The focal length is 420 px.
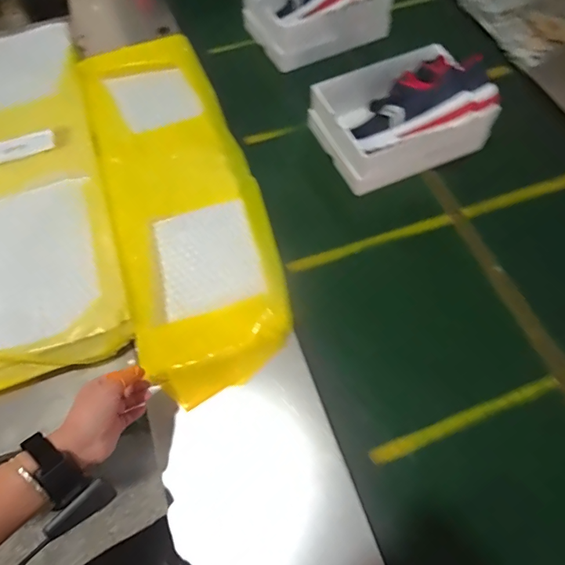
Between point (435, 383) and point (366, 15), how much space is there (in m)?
0.921

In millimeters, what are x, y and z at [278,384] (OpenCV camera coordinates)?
(-7, 177, 727)

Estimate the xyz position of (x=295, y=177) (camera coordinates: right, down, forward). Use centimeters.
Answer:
(3.0, -23.9, 95.6)

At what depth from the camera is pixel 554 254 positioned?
785 mm

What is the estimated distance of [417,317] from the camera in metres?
0.859

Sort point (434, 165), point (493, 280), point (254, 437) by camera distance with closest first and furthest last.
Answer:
point (254, 437) → point (493, 280) → point (434, 165)

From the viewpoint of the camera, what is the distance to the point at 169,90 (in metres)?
1.009

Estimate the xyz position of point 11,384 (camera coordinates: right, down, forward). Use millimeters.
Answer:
(-450, 169, 696)

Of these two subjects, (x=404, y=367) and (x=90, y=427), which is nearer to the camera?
(x=90, y=427)

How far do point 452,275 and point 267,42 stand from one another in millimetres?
805

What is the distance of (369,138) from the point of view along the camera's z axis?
34.03 inches

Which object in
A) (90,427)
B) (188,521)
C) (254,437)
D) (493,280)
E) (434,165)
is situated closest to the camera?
(90,427)

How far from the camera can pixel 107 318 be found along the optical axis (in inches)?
27.66

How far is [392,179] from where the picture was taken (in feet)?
2.975

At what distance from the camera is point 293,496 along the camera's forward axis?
670 mm

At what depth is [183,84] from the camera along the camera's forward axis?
3.327 feet

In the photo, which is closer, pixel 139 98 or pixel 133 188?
pixel 133 188

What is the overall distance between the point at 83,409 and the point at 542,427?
660mm

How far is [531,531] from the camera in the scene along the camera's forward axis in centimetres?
57.5

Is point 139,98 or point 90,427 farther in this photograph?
point 139,98

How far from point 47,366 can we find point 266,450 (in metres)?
0.388

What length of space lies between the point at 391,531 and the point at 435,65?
833 mm

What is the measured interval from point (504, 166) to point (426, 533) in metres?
0.746
